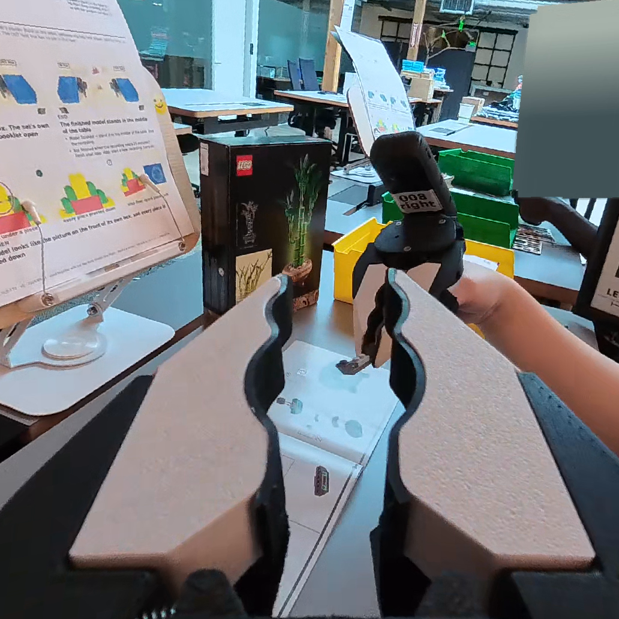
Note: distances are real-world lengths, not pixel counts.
**Question:** How far is the point at (465, 450) to the point at (9, 486)?
**Answer:** The distance is about 48.6 centimetres.

**Question:** If you measured straight from the point at (248, 152) to the point at (520, 348) with a ruler, what would you get?
**Answer:** About 39.9 centimetres, straight-line.

**Question:** whats closer to the camera the point at (481, 503) or the point at (520, 348)
**Answer:** The point at (481, 503) sits closer.

**Question:** Checking: how far is the point at (160, 600) from the point at (481, 503)?
**Answer:** About 4.5 centimetres.

**Question:** The point at (160, 600) — depth?
**Answer:** Maybe 6.4 centimetres.

**Question:** How far is the point at (201, 401) from me, looking through this camera?
**Answer:** 8.9 centimetres, roughly.

